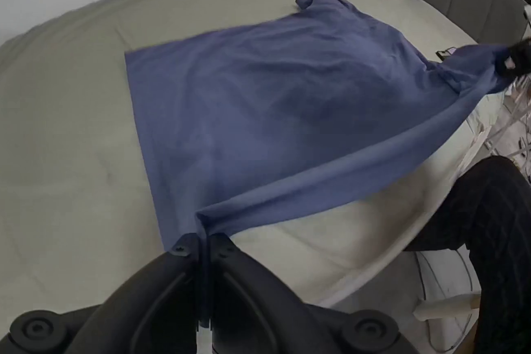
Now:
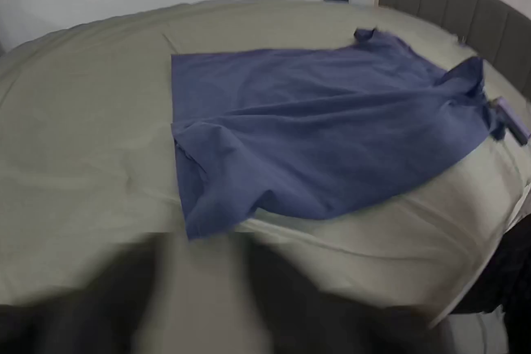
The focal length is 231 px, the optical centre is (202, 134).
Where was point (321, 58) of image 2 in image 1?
[262, 32]
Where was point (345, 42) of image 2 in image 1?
[288, 11]
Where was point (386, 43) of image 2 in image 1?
[327, 8]
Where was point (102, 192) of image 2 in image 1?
[89, 188]
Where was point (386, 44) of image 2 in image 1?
[327, 8]
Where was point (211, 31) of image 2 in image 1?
[160, 17]
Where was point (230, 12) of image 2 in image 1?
out of view
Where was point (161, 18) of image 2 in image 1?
[111, 9]
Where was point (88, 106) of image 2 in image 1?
[60, 114]
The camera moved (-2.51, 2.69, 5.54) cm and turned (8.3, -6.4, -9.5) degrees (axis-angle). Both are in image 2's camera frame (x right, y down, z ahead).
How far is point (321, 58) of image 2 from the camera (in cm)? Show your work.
Match in image 1: (262, 32)
Lens distortion: too large to triangulate
Depth ≈ 39.1 cm
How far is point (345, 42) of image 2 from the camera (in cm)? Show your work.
Match in image 1: (288, 11)
Lens distortion: too large to triangulate
Depth ≈ 46.8 cm
